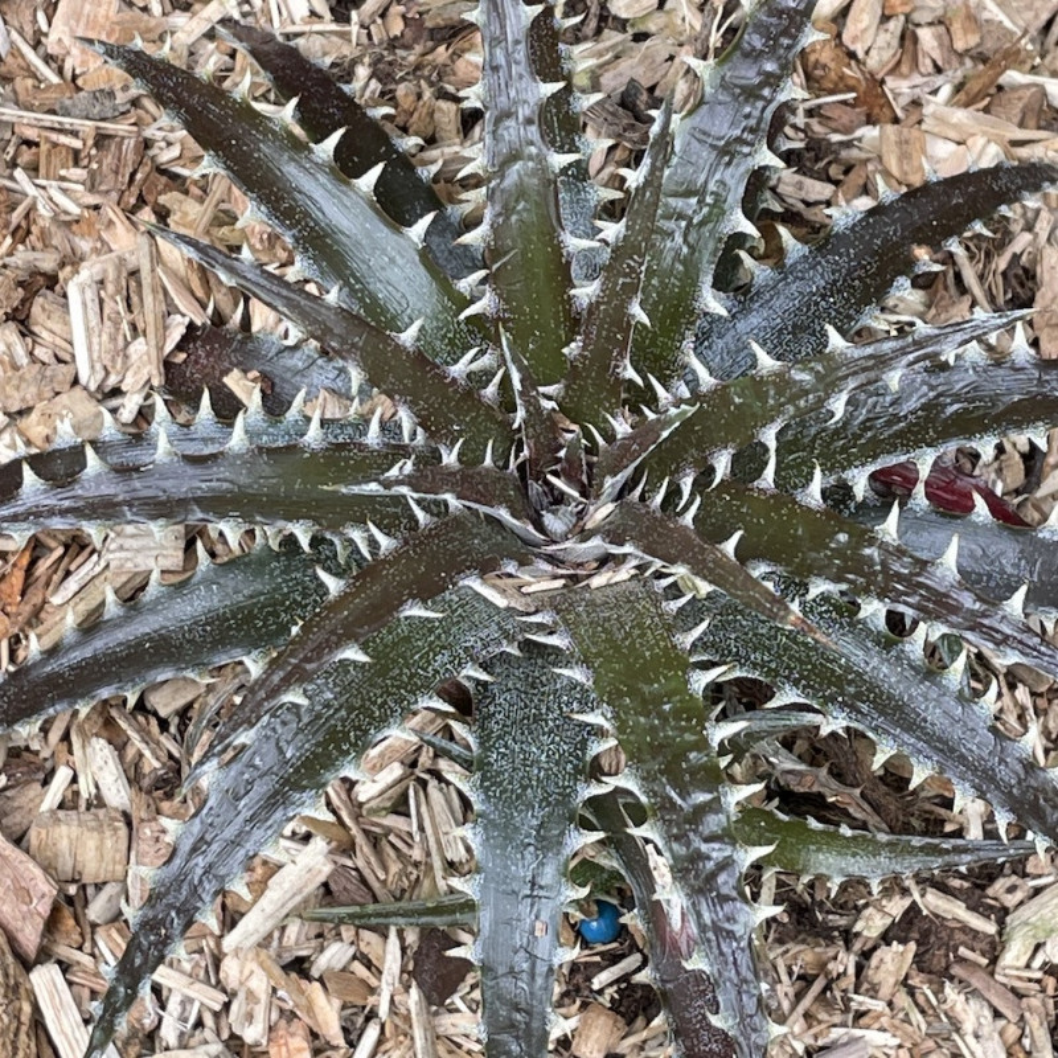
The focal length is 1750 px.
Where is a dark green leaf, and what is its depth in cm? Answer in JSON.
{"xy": [314, 208], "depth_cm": 48.1}
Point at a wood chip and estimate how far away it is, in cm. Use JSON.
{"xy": [282, 895], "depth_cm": 54.6}
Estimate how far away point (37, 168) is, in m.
0.598
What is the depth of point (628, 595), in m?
0.447
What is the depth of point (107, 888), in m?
0.552
